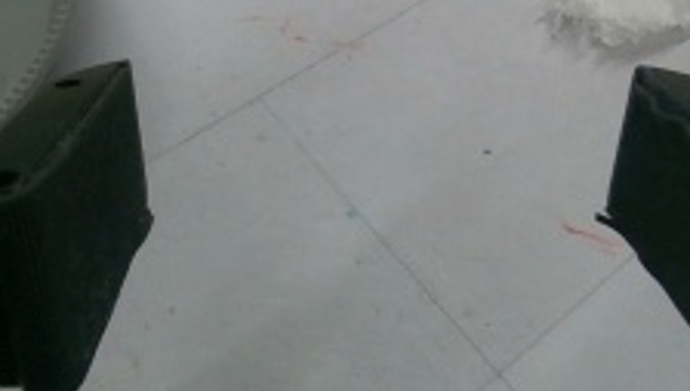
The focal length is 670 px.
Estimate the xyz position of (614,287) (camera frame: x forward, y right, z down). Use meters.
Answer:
(0.158, 0.063, 0.022)

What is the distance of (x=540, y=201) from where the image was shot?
0.552 ft

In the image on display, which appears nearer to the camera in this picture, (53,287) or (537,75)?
(53,287)

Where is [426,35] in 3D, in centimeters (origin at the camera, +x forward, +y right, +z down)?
(19.3, 2.4, -4.7)

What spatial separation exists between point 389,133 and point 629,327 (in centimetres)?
7.4

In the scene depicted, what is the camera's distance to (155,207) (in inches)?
6.51

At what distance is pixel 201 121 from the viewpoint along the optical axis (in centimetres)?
17.8

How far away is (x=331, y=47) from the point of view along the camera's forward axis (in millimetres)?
191

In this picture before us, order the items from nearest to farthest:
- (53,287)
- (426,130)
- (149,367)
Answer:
(53,287) < (149,367) < (426,130)

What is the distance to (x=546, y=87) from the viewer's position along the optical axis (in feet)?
0.607

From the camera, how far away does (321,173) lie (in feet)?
0.561

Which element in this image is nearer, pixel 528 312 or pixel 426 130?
pixel 528 312

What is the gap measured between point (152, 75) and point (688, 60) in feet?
0.498

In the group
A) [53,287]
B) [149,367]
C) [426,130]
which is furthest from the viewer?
[426,130]

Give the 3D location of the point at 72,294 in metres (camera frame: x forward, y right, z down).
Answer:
(0.081, -0.033, 0.012)

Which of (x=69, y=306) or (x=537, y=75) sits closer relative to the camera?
(x=69, y=306)

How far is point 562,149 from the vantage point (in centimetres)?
17.5

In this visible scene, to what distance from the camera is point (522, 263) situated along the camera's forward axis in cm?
16.1

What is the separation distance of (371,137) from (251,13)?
5.5 cm

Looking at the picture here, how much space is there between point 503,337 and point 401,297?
0.080 ft

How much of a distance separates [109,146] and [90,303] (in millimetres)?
22

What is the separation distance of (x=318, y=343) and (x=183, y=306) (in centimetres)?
3.2

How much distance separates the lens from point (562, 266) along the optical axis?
0.160 meters
